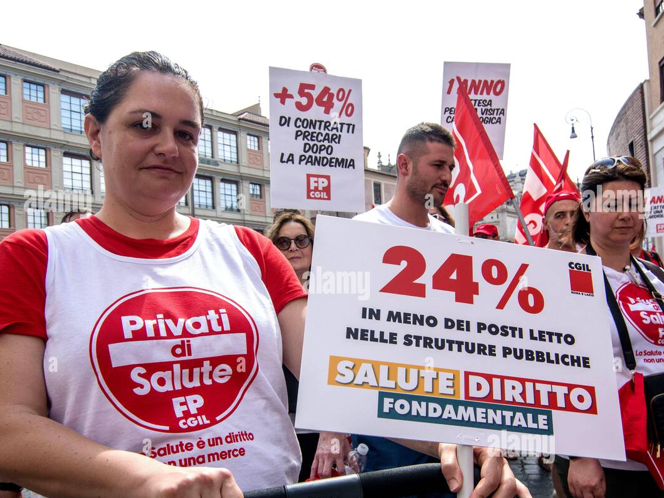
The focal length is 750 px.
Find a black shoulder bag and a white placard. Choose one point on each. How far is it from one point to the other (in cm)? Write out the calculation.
Black shoulder bag: pixel (658, 386), depth ≈ 195.4 cm
White placard: pixel (458, 342), depth ≈ 128.8 cm
Difference in the image plane ≈ 64.6 cm
Depth difference = 195.4 − 128.8 = 66.6 cm
Total distance = √(difference in the image plane² + depth difference²) = √(64.6² + 66.6²) = 92.8 cm
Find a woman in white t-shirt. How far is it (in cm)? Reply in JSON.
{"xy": [150, 358], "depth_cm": 119.9}
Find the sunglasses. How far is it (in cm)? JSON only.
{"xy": [613, 163], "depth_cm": 221.6}
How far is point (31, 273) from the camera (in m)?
1.193
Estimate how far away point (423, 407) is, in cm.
124.2
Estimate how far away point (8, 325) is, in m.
1.145
